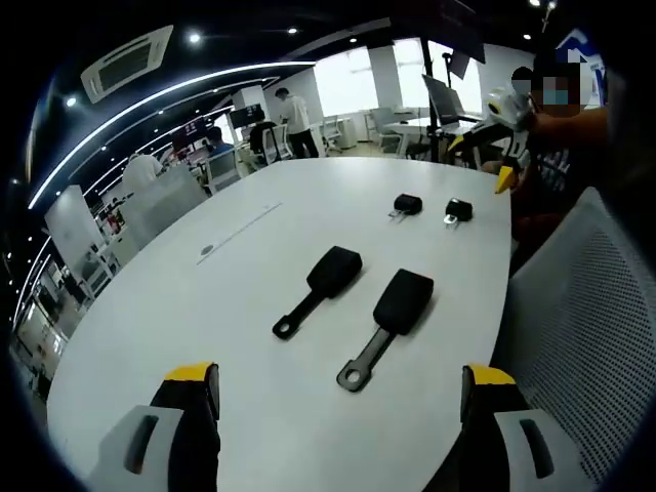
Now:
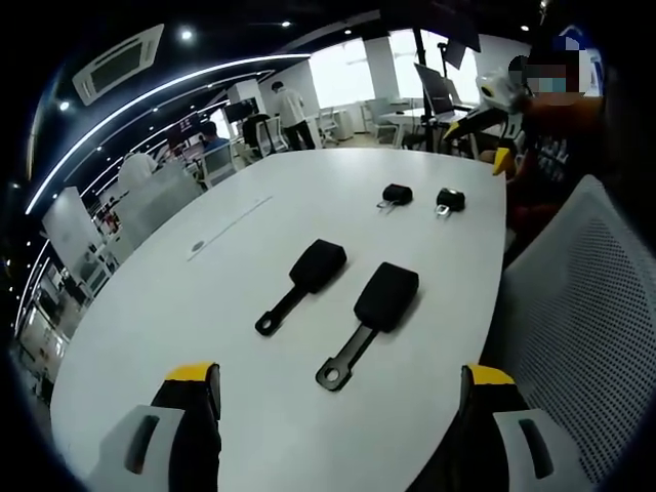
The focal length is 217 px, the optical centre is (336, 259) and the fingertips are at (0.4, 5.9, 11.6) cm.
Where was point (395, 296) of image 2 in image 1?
[412, 301]
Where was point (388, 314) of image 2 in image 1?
[407, 317]
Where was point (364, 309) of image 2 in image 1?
[383, 312]
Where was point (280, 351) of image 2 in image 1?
[298, 354]
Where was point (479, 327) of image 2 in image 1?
[488, 332]
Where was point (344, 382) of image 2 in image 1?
[365, 383]
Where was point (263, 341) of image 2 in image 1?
[281, 344]
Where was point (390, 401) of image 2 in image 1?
[408, 401]
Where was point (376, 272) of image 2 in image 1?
[394, 277]
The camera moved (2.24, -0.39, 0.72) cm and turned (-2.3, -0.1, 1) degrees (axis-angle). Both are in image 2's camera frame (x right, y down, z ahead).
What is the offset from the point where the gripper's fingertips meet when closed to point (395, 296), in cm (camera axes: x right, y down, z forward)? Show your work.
Match in image 1: (412, 301)
Lens distortion: too large to triangulate
Depth ≈ 21.7 cm
Right of the camera ≈ 6.0 cm
Down from the camera ≈ 3.9 cm
From the fingertips = (right, down, depth) - fingertips = (6.0, 3.9, 21.7) - (0.4, 5.9, 11.6) = (5.6, -2.0, 10.1) cm
Is that point where the fingertips would close? no
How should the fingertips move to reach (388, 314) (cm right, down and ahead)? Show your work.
Match in image 1: (407, 317)
Lens distortion: too large to triangulate
Depth ≈ 21.0 cm
Right of the camera ≈ 5.3 cm
Down from the camera ≈ 5.5 cm
From the fingertips = (right, down, depth) - fingertips = (5.3, 5.5, 21.0) - (0.4, 5.9, 11.6) = (4.9, -0.4, 9.4) cm
Is that point where the fingertips would close? no
